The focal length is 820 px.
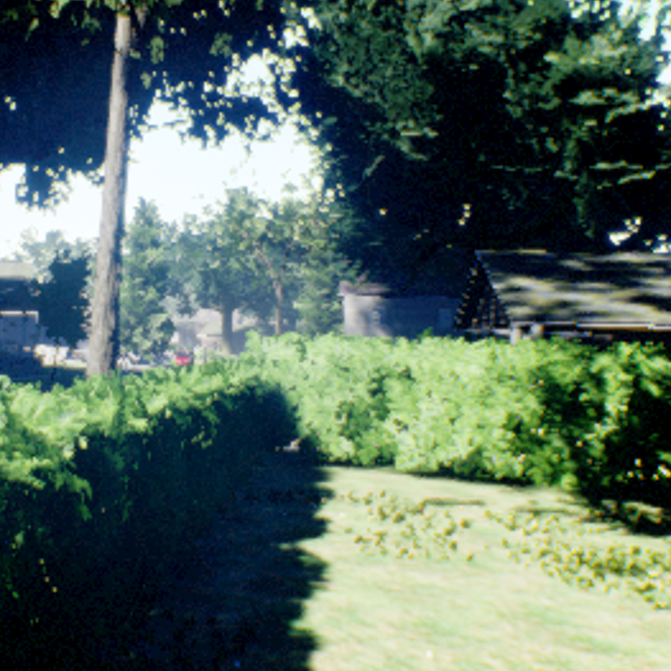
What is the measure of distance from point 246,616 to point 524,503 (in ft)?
29.8

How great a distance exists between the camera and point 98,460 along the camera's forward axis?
592 cm

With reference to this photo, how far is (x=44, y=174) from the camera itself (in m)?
48.4

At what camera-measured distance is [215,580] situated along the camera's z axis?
954cm

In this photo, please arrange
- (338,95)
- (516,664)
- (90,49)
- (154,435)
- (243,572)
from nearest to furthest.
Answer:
(154,435) → (516,664) → (243,572) → (90,49) → (338,95)

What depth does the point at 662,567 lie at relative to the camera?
12.1 meters

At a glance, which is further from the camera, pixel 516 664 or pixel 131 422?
pixel 516 664

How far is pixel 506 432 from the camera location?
18.0 metres

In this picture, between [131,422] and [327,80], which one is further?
[327,80]

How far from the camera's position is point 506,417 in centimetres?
1788

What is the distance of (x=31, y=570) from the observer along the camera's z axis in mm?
4685

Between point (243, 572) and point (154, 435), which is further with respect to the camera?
point (243, 572)

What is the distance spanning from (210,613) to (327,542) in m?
3.75

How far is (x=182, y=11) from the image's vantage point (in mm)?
39859

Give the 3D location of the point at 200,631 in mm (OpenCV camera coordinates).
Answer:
(-1310, 2742, 7708)

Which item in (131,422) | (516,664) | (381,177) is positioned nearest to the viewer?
(131,422)

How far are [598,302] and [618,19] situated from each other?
3130 cm

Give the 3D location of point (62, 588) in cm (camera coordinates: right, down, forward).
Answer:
(-186, 171, 537)

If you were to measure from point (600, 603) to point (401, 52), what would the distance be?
136ft

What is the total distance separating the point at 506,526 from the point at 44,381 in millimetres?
34244

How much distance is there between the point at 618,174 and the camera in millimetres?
46140

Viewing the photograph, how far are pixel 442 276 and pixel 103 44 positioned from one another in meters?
38.9

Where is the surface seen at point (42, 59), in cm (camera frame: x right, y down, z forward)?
(-1342, -1269, 3484)
